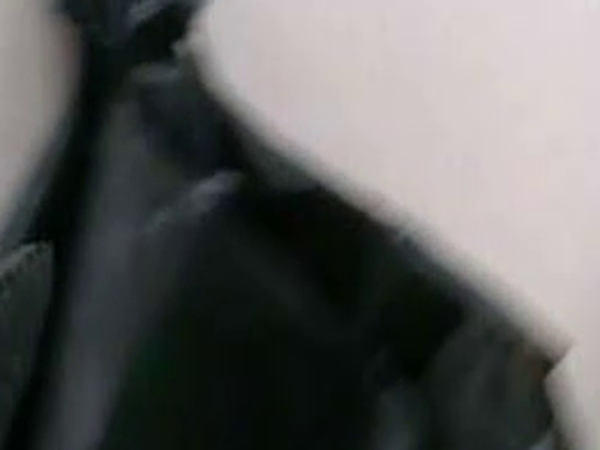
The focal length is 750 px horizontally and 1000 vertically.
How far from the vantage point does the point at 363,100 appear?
49.9cm

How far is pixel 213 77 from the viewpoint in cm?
43.4

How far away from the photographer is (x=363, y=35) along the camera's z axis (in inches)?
19.40

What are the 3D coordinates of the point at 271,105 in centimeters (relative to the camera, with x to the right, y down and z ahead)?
(-1.7, -5.4, 45.8)

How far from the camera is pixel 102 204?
34.8cm

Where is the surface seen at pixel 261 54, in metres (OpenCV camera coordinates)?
(-0.022, -0.076, 0.451)

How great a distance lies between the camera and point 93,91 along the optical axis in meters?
0.370

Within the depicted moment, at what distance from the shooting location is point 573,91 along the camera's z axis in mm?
623

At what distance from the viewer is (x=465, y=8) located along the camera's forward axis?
0.542m

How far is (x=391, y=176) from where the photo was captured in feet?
1.702

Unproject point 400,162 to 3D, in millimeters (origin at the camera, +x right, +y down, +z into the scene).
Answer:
(70, -31, 523)

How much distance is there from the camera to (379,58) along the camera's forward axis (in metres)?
0.502
